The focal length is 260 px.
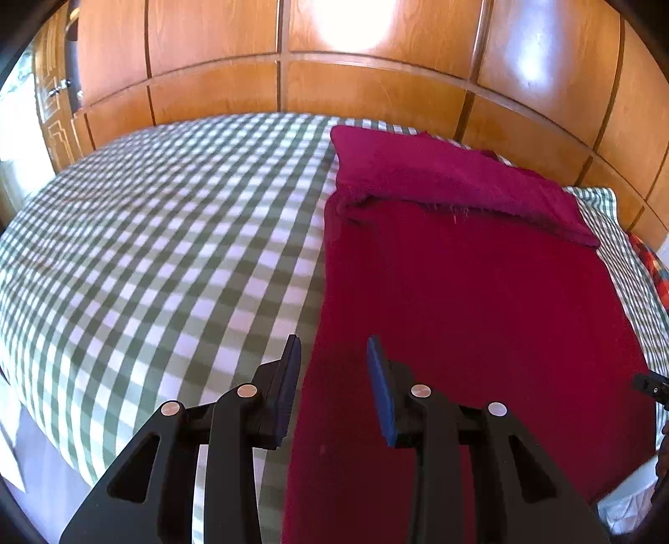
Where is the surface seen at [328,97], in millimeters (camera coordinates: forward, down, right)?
(459, -400, -12)

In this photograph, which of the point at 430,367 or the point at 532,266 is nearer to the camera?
the point at 430,367

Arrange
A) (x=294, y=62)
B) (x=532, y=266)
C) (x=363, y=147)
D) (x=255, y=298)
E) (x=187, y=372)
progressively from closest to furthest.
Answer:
(x=187, y=372), (x=255, y=298), (x=532, y=266), (x=363, y=147), (x=294, y=62)

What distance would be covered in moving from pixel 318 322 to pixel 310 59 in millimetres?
547

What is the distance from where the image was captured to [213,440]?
53 millimetres

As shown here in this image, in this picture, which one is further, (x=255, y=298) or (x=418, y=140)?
(x=418, y=140)

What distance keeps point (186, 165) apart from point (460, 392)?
0.390 meters

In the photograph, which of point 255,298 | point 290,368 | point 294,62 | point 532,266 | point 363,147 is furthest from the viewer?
point 294,62

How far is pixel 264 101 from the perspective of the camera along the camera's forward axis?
0.477m

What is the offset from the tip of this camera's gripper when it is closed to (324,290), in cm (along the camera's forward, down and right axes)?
(4.7, -2.8, -0.6)

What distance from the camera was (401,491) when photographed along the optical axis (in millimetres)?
98

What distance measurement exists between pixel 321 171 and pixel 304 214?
0.086m

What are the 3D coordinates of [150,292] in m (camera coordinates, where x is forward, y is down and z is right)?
(0.163, 0.009, -0.141)

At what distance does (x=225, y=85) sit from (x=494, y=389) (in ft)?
2.353

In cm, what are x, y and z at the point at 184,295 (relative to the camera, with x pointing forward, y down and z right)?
(16.5, 1.0, -10.8)

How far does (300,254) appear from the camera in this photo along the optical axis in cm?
19.7

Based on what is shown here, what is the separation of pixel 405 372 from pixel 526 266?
21.6 cm

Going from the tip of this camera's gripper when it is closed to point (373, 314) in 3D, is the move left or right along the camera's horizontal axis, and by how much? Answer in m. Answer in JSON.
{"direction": "right", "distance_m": 0.026}

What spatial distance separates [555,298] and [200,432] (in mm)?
292

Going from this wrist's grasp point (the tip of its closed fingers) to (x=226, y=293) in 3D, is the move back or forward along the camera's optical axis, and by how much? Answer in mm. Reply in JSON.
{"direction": "forward", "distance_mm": 38}

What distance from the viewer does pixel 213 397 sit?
4.90 inches

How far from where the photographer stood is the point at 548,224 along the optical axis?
257 mm

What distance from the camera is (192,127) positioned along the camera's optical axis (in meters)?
0.386

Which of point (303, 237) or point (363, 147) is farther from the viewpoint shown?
point (363, 147)

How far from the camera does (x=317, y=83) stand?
1.434 feet

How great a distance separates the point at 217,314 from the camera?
0.158m

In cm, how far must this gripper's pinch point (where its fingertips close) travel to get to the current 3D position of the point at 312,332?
3.0
